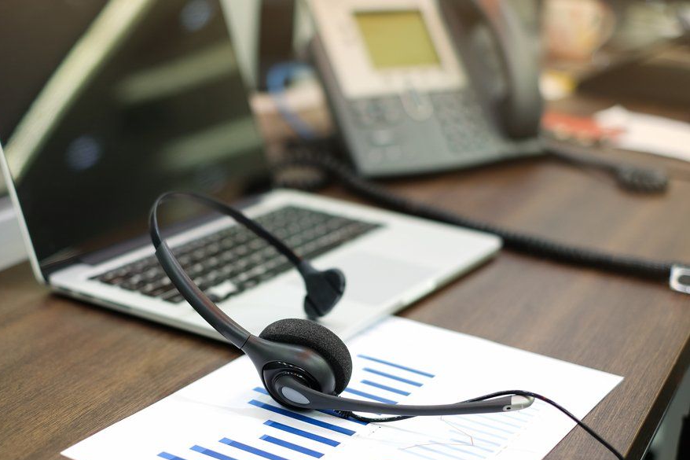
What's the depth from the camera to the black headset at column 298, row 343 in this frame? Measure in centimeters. 70.3 cm
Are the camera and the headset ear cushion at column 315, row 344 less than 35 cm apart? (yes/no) no
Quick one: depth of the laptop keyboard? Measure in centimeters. 86.8 cm
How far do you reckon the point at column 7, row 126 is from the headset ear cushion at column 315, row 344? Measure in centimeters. 26.9 cm
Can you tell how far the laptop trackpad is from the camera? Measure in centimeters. 85.6 cm
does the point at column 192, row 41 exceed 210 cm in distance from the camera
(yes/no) no
